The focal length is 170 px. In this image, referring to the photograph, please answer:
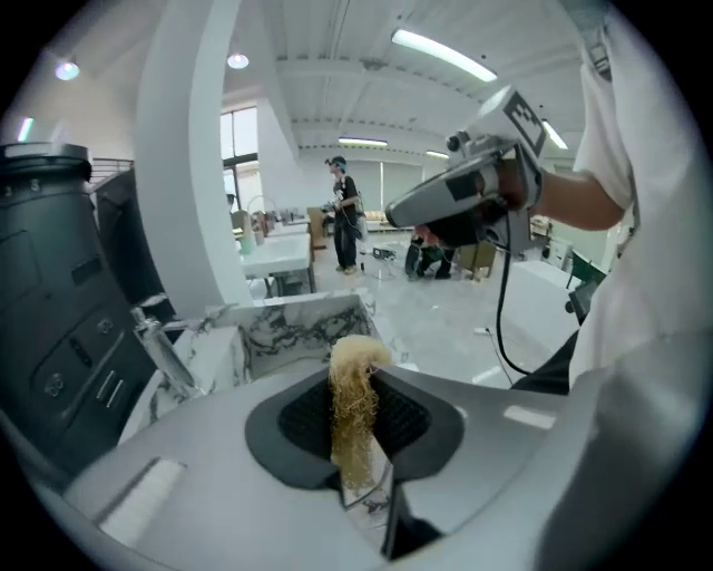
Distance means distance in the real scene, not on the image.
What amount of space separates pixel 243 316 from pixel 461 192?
0.479m

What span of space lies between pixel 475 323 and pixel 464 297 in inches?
20.88

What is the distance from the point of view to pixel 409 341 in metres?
1.374

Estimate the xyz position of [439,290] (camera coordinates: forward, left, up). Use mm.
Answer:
(2102, -1172, -100)

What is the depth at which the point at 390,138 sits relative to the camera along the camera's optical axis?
3.162m

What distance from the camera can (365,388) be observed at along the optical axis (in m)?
0.079

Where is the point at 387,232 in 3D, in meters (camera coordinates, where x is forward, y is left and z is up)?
(4.738, -1.023, 1.479)

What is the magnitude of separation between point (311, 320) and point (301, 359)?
12.4 centimetres

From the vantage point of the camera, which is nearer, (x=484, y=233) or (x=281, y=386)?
(x=281, y=386)

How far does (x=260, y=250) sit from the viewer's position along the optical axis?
1005 mm

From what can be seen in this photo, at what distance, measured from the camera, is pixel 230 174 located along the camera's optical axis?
3.694m

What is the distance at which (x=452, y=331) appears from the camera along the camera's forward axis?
1426 millimetres

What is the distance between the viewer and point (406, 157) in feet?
14.199

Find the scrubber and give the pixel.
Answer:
(358, 358)

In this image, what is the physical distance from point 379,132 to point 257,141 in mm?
3164

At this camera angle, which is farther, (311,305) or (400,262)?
(400,262)

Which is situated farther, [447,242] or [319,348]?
[319,348]

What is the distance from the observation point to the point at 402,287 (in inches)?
88.22
